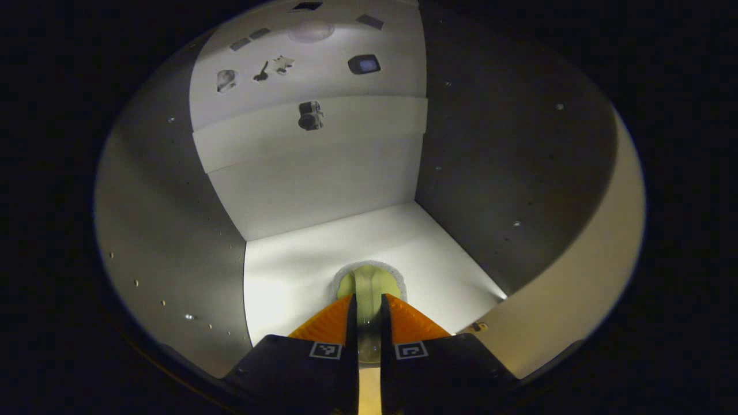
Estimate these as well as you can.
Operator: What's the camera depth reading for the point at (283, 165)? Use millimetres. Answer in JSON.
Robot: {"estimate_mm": 241}
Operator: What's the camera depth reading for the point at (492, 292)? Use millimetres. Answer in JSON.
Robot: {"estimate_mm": 198}
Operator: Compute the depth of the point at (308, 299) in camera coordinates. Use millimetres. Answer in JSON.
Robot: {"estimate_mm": 211}
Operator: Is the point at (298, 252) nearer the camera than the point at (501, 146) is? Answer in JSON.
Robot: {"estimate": false}
